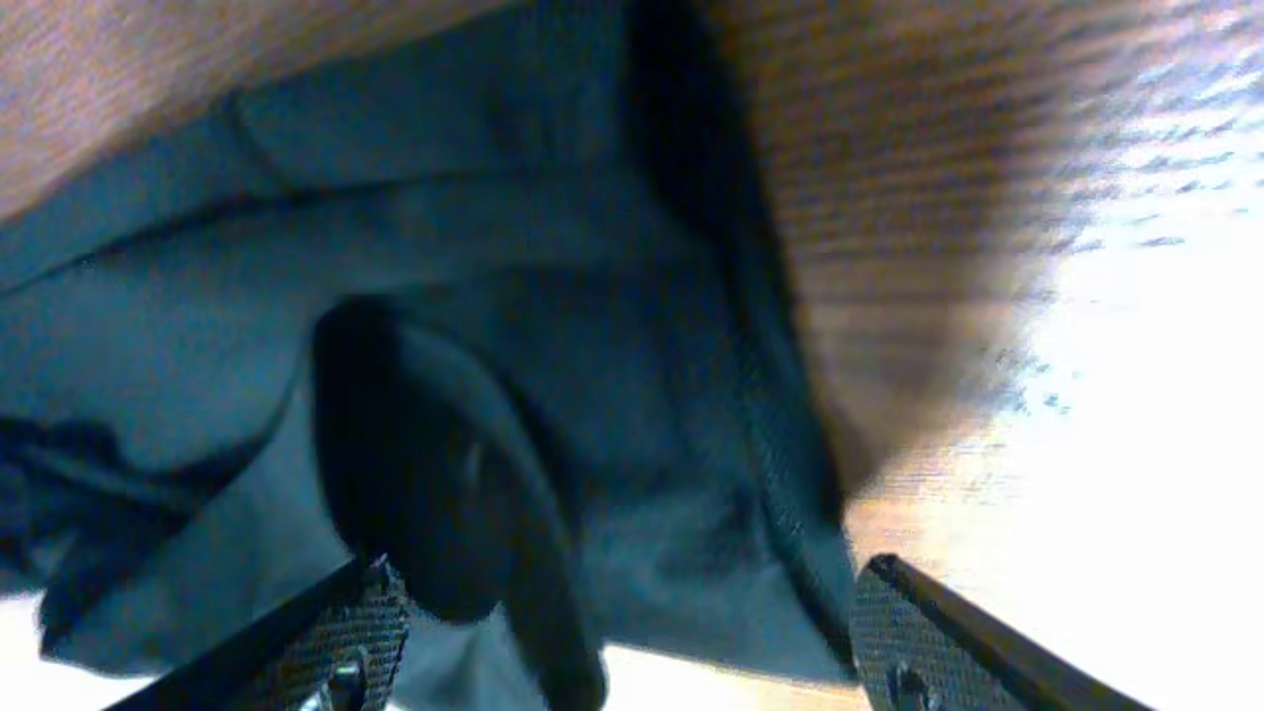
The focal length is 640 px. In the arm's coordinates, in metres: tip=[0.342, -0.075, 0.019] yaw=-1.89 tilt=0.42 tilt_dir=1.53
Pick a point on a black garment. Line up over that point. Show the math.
Black garment: at (455, 220)
Where the gripper would land: (683, 478)
Offset right in the picture: about -0.042 m
Offset up in the picture: about 0.043 m
Picture right, in the arm's axes = (cos(yaw), sin(yaw)) = (cos(-1.89), sin(-1.89)) = (-0.314, -0.949)
Picture up, in the arm's axes = (-sin(yaw), cos(yaw)) = (0.949, -0.314)
Move = offset right * picture right + offset up * picture up = -0.042 * (-0.314, -0.949) + 0.043 * (0.949, -0.314) = (0.054, 0.026) m
Goal = tip + move = (0.342, -0.075) + (0.054, 0.026) = (0.396, -0.049) m
Distance to move = sqrt(0.054^2 + 0.026^2) = 0.060 m
Lined up already (within 0.02 m)? 0.060 >= 0.02, so no
